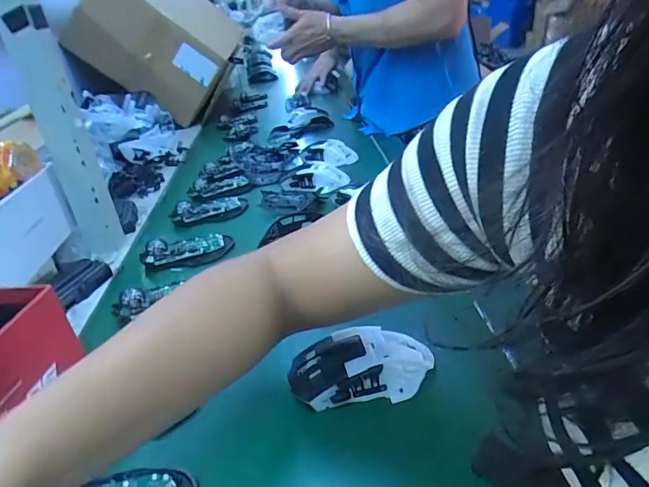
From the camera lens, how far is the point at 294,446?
355 mm

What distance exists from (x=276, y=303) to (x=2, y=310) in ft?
0.908

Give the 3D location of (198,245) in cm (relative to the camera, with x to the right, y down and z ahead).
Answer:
(-16.6, 0.2, 61.9)

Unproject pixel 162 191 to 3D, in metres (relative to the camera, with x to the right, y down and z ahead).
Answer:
(-0.287, -0.092, 0.828)

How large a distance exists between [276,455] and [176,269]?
0.311 m

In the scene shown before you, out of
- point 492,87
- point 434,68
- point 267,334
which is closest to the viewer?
point 492,87

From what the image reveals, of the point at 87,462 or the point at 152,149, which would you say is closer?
the point at 87,462

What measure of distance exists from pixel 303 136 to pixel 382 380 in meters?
0.750

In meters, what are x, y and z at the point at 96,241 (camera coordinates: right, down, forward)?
(-0.308, -0.002, 0.630)

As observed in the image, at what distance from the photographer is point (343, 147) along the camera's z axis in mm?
859

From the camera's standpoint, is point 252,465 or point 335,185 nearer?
point 252,465

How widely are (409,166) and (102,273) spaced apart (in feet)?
1.511

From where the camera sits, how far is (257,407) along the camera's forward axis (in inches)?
15.39

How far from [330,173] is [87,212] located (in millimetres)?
352

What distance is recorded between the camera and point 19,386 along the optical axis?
1.208 ft

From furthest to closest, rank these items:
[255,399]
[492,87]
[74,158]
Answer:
[74,158], [255,399], [492,87]

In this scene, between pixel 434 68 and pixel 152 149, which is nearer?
pixel 434 68

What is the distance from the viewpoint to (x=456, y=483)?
0.304 meters

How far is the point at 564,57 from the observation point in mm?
218

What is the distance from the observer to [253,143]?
3.188ft

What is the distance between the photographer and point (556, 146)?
0.712 ft

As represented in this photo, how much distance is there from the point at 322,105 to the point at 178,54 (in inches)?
18.01

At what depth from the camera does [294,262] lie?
0.331 meters
